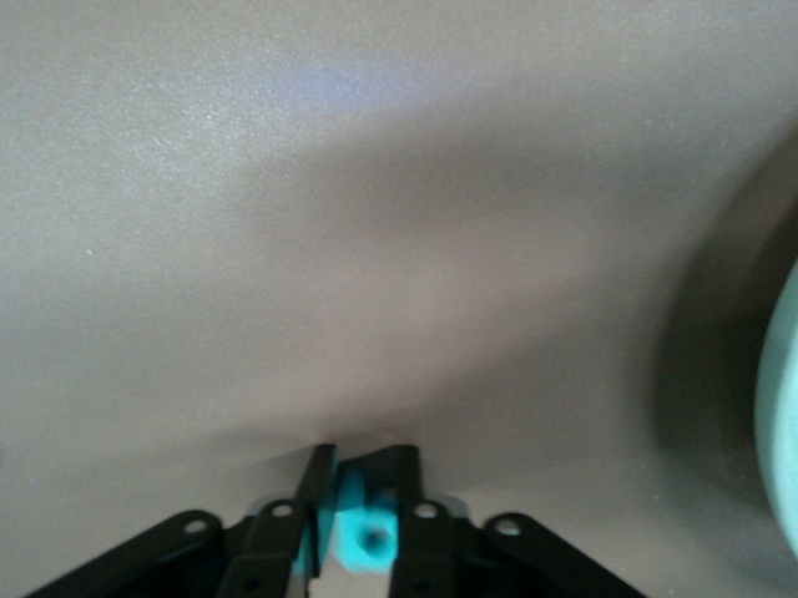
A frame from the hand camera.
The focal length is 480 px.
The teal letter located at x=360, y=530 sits 0.022 m from the gripper's fingertips.
